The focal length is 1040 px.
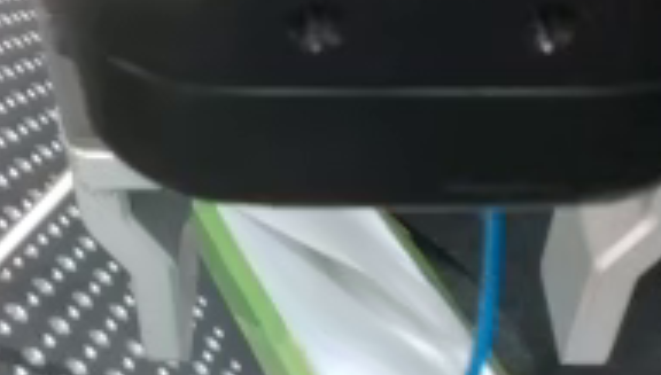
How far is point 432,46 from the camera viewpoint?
0.273 feet

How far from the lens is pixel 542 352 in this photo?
963mm

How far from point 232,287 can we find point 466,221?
1.781 ft

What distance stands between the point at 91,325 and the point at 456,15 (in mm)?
330

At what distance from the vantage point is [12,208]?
0.408 metres

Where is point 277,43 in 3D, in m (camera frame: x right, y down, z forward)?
(-0.004, -0.011, 0.082)

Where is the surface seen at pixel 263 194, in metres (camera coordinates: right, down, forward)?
(-0.006, 0.001, 0.096)

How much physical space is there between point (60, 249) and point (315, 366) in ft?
0.571

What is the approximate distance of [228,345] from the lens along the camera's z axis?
1.550ft

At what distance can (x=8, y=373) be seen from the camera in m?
0.325

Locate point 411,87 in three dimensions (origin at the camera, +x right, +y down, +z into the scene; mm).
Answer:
(7, -8, 86)

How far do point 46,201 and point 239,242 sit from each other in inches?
6.59

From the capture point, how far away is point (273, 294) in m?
0.568

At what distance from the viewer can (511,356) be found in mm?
966

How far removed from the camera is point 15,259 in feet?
1.250

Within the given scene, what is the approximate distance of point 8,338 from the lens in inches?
13.33
